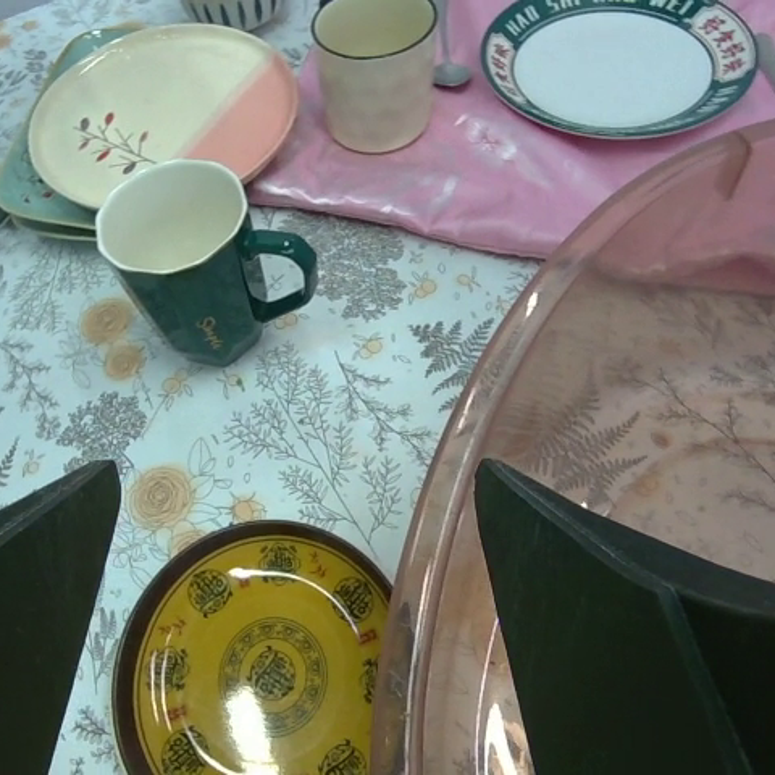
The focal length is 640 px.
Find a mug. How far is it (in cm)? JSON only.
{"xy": [176, 234], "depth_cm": 34.3}
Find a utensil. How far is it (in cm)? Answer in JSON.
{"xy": [449, 73], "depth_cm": 51.5}
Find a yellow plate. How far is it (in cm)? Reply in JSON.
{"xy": [247, 657], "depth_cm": 32.0}
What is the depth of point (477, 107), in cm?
49.3
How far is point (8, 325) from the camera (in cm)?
46.6
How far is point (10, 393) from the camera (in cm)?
43.4
